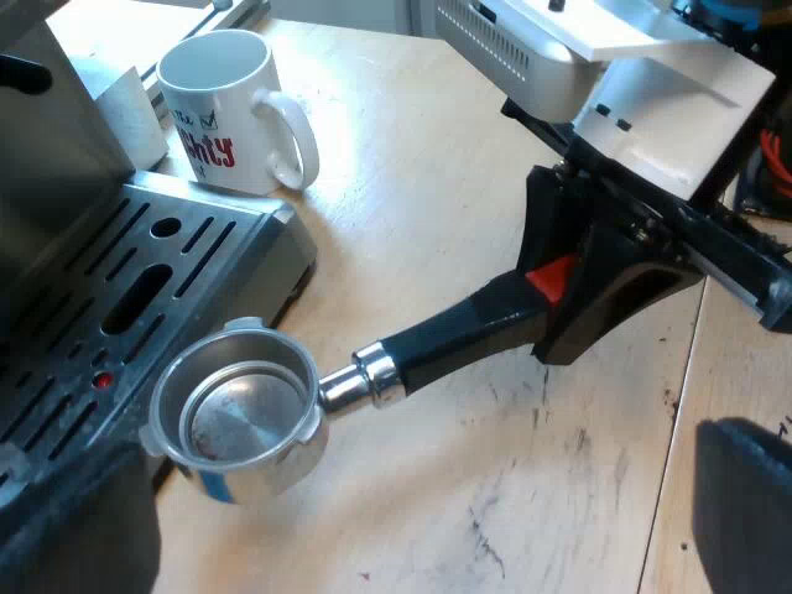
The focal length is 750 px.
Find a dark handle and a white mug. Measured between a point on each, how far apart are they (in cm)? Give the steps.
Dark handle: at (504, 316), depth: about 30.7 cm
White mug: at (238, 124), depth: about 52.1 cm
Offset in the image plane: about 20.5 cm
Depth offset = 52.1 - 30.7 = 21.4 cm
Total distance = sqrt(offset in the image plane^2 + depth offset^2) = sqrt(20.5^2 + 21.4^2) = 29.6 cm
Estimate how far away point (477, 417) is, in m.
0.422
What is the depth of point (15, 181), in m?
0.431
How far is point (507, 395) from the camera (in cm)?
43.0
